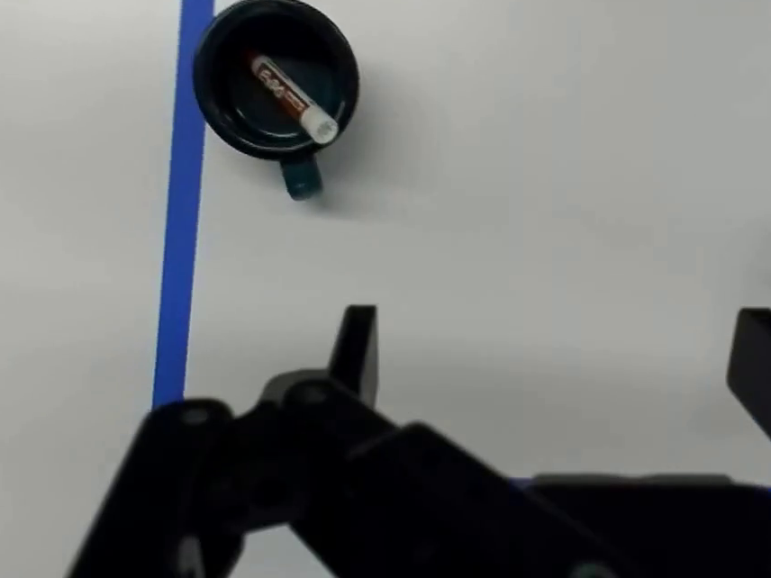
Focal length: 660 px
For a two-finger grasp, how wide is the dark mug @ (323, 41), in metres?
0.105 m
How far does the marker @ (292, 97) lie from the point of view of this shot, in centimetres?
43.5 cm
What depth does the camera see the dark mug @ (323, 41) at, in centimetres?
43.4 cm
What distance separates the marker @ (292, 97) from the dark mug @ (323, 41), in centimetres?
4.2 cm
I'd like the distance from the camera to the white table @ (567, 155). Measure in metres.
0.566 m
